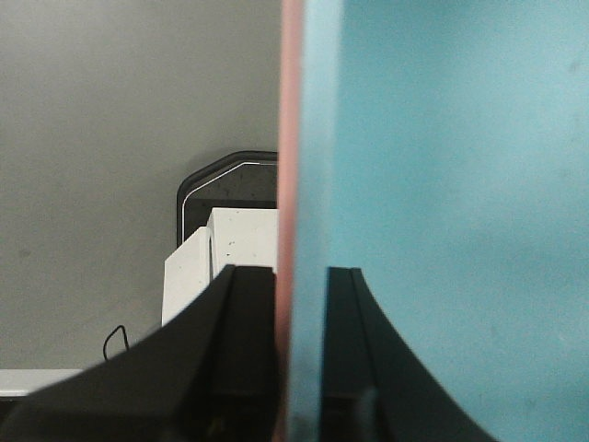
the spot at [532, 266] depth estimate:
18 centimeters
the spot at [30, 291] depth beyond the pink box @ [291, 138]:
94 centimeters
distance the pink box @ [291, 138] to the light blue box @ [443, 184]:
10 centimeters
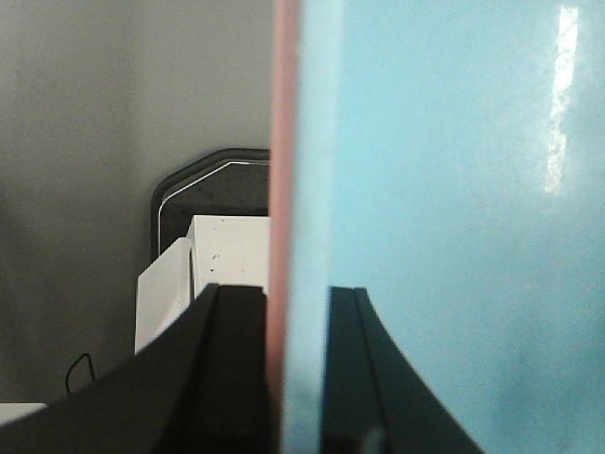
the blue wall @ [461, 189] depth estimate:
19 centimeters
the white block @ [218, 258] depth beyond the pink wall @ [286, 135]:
76 centimeters
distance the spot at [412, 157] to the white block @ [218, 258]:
68 centimeters
